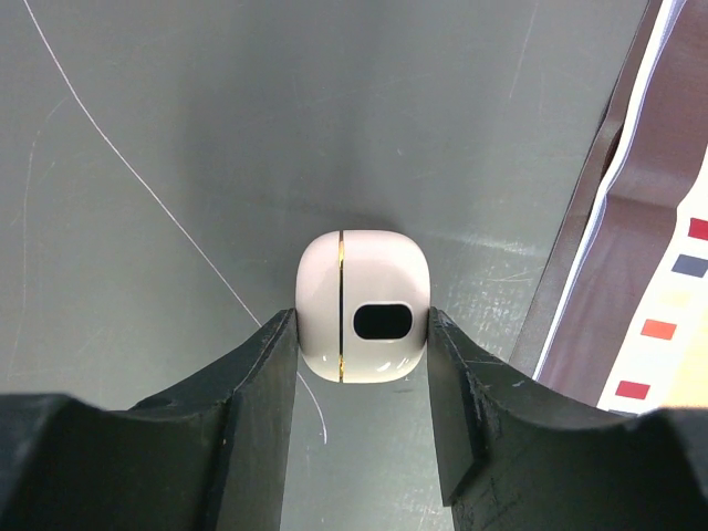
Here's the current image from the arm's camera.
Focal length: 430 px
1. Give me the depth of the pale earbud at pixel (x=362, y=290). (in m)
Looks like 0.131 meters.
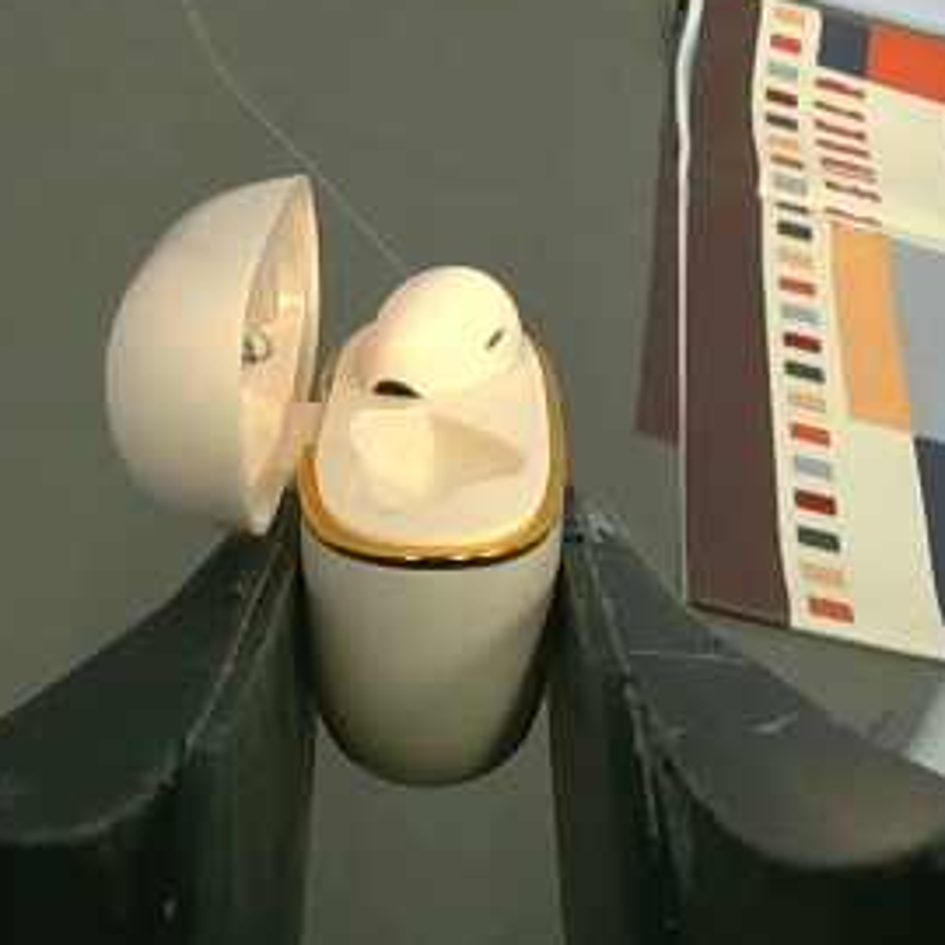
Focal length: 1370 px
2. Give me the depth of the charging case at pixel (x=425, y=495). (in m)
Looks like 0.117 meters.
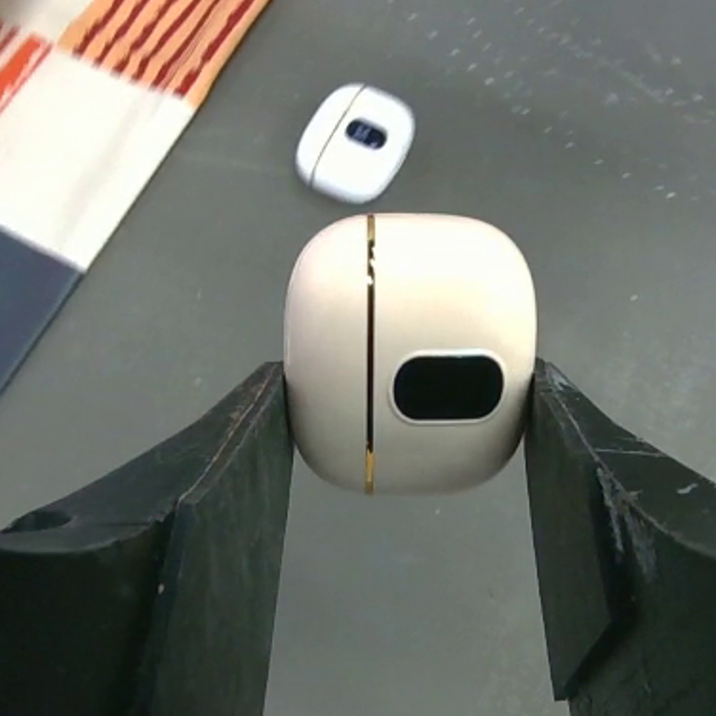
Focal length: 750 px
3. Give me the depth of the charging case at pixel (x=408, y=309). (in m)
Looks like 0.122 meters.
